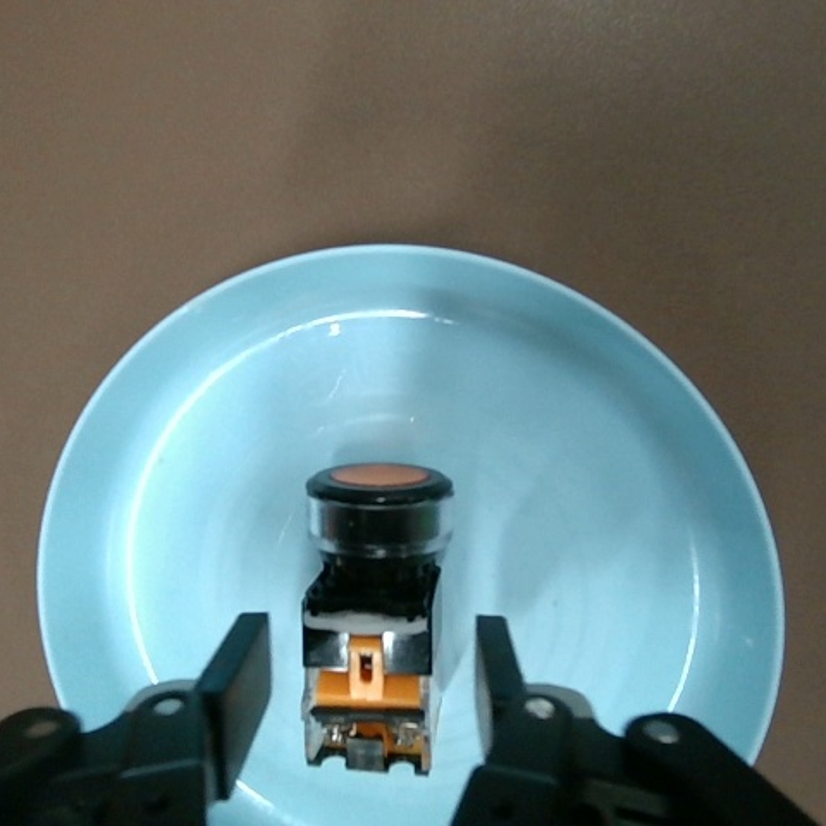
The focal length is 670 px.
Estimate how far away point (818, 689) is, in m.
0.174
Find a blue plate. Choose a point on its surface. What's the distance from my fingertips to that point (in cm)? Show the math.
Where the fingertips would meet: at (369, 672), depth ≈ 16.4 cm
Blue plate: at (615, 534), depth ≈ 16.9 cm
Forward = object depth - fingertip depth = 16.9 - 16.4 = 0.5 cm
Right of the fingertips ≈ 6.2 cm
Down from the fingertips ≈ -3.3 cm
Distance = √(forward² + right² + down²) = √(0.5² + 6.2² + (-3.3)²) = 7.0 cm
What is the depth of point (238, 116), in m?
0.170
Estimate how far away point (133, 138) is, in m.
0.175
